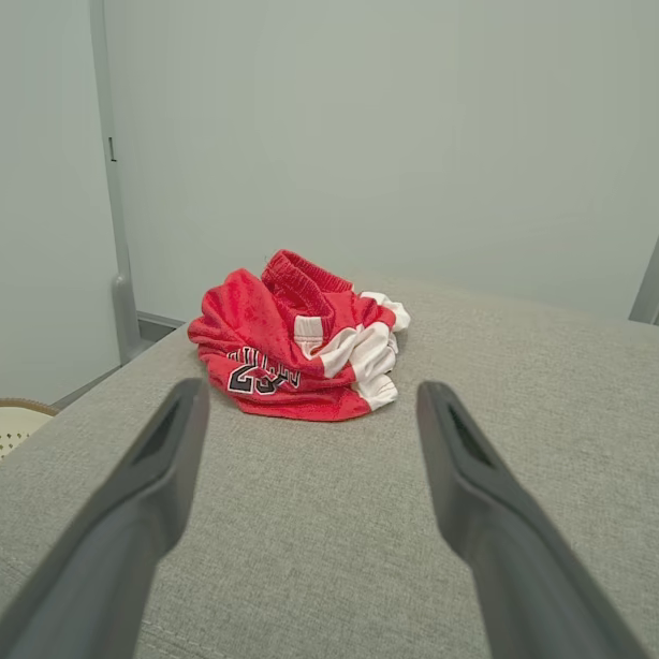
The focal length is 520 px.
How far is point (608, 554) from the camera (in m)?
0.265
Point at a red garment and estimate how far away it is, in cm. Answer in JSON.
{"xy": [293, 339], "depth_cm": 37.1}
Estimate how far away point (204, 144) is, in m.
0.971
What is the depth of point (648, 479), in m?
0.308
